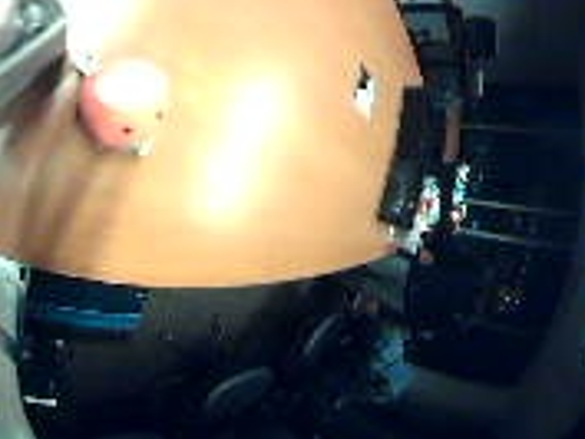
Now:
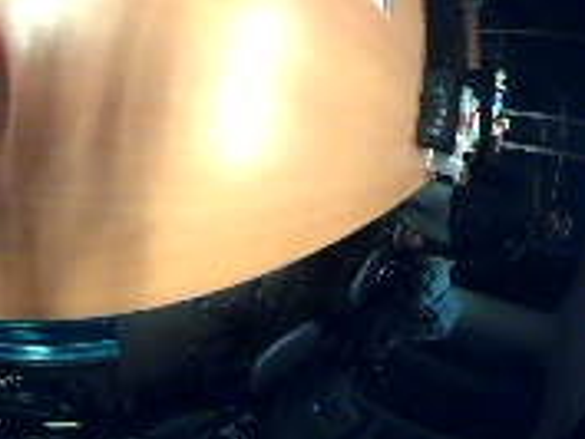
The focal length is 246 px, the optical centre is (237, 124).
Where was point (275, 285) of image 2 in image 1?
[234, 334]
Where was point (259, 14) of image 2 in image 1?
[281, 112]
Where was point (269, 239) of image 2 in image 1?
[258, 256]
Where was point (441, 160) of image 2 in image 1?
[400, 234]
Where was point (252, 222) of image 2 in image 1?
[251, 240]
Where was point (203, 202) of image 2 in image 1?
[228, 218]
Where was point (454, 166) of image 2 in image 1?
[412, 242]
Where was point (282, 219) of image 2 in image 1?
[269, 244]
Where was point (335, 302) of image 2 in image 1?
[290, 353]
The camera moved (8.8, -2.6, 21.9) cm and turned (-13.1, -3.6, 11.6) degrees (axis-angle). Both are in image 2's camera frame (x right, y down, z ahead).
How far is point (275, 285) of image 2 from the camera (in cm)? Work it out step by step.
Same point in image 1: (234, 334)
Lens distortion: too large to triangulate
Depth by eye ≈ 166.9 cm
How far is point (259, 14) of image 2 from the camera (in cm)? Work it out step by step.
Same point in image 1: (281, 112)
Lens distortion: small
Corrected for the turn = (281, 112) rotated by (13.1, 3.6, -11.6) degrees = (290, 43)
Parallax in x = 290 - 259 = 31 px
Pixels from centre = 290 - 237 = 53 px
Depth = (focal length · move right - pixels from centre · move ahead) / parallax = (246 · 8.8 - 53 · 21.9) / 31 = (2164.8 - 1160.7) / 31 = 1004.1 / 31 = 32.4 cm
